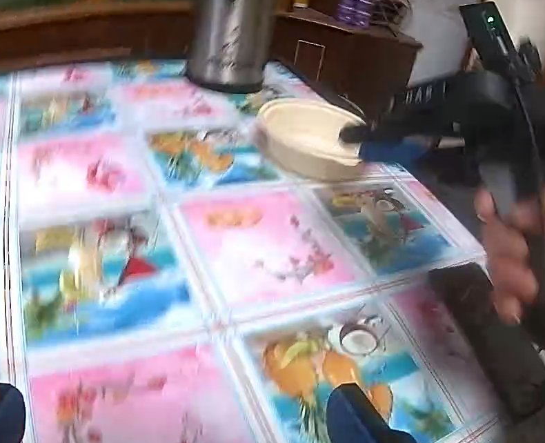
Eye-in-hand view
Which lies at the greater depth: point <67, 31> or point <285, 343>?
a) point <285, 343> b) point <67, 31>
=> b
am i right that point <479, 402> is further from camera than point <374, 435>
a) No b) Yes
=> b
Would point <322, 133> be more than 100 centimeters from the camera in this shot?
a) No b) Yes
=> a
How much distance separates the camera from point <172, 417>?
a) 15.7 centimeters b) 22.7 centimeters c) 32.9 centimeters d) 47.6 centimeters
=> b
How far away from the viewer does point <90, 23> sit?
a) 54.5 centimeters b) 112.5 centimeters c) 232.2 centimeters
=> b
